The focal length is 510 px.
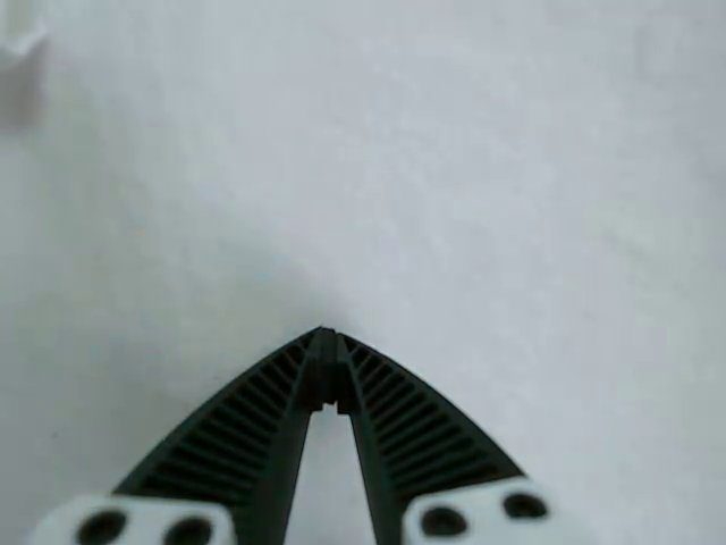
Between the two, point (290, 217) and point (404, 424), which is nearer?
point (404, 424)

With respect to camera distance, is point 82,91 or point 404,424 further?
point 82,91

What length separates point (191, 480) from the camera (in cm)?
8.1

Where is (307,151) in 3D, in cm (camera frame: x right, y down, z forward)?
(-1.3, -2.8, 11.7)

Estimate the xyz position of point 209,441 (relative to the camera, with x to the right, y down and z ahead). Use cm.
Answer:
(-2.6, 2.9, 8.8)

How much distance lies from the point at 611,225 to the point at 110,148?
0.382 ft

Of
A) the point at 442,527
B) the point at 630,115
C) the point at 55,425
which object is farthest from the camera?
the point at 55,425

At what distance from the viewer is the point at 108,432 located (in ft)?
0.453

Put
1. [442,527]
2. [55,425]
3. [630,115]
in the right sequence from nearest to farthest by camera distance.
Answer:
1. [442,527]
2. [630,115]
3. [55,425]

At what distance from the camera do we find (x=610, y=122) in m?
0.109

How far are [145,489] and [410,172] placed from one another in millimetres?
80

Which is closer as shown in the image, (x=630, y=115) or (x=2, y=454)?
(x=630, y=115)

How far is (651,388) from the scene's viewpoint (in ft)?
0.390

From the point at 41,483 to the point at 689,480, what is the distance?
0.558 ft

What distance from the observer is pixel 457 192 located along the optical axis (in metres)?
0.115

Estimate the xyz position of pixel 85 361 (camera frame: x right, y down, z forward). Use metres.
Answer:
(-0.073, 0.023, 0.135)

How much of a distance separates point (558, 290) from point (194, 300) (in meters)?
0.087

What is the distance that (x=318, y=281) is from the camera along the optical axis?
0.404 ft

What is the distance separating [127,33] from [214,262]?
55mm

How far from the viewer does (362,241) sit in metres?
0.120

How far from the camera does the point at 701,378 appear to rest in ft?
0.385

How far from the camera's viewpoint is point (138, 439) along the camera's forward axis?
0.451ft

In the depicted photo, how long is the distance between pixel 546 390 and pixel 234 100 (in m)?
0.099
